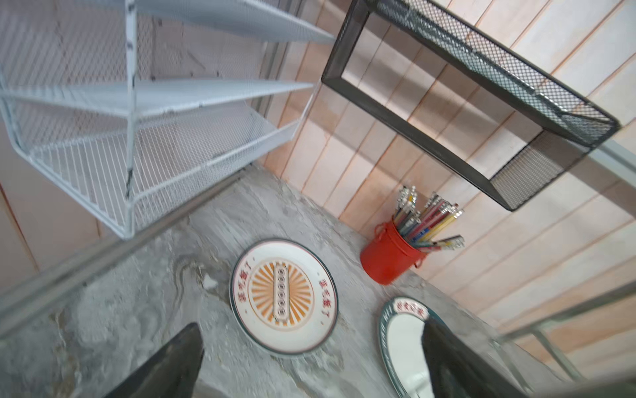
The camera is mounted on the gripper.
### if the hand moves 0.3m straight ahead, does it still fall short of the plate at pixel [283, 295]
No.

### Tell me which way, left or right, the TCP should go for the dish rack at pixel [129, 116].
left

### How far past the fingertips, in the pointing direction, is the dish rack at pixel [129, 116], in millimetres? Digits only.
78

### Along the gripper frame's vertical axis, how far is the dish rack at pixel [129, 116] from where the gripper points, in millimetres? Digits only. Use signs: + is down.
-73

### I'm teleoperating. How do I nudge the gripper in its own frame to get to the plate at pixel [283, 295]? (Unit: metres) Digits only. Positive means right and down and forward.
[-0.041, 0.193, 0.199]

